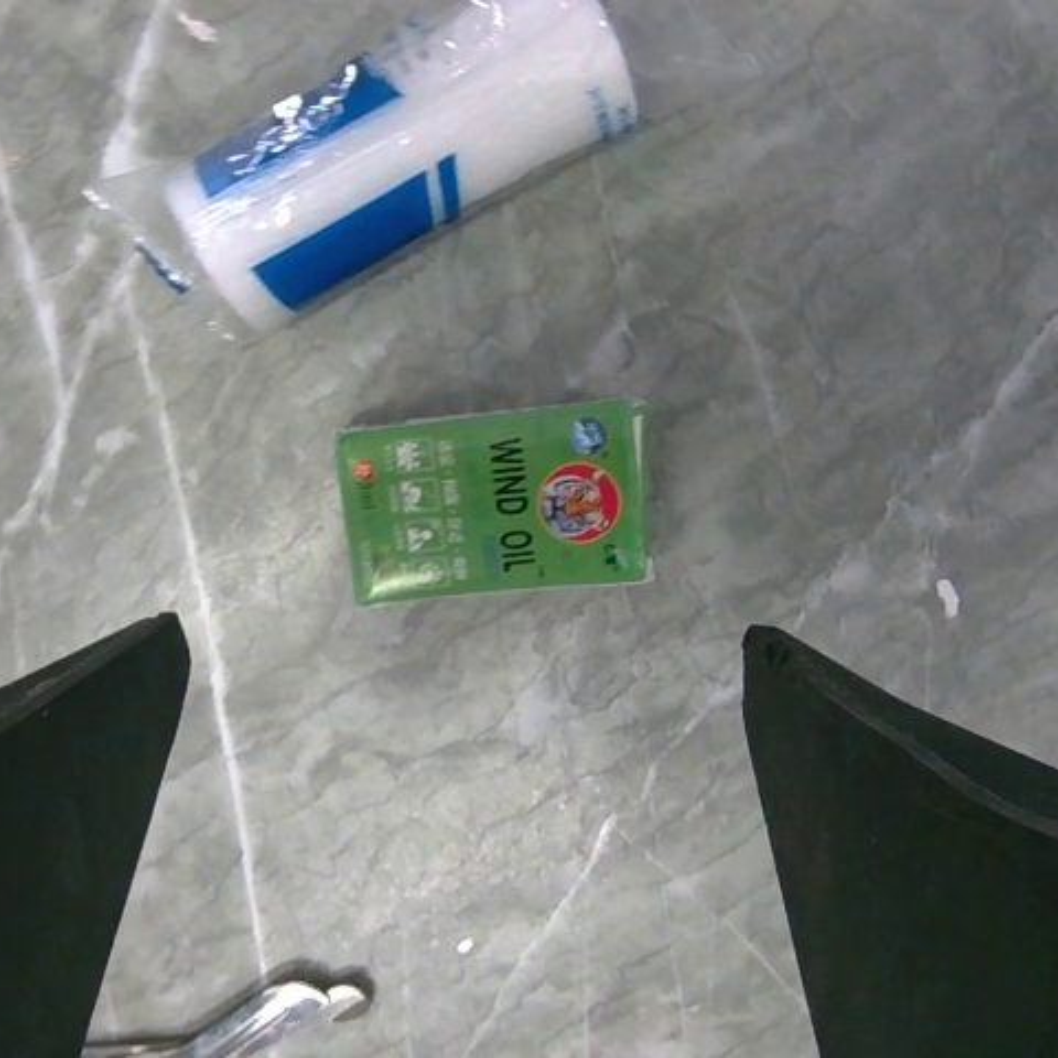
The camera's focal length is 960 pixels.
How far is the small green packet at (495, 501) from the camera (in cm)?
17.9
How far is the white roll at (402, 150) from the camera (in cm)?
15.6
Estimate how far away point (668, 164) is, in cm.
18.2
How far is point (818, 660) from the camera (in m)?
0.126
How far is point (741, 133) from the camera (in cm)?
17.9
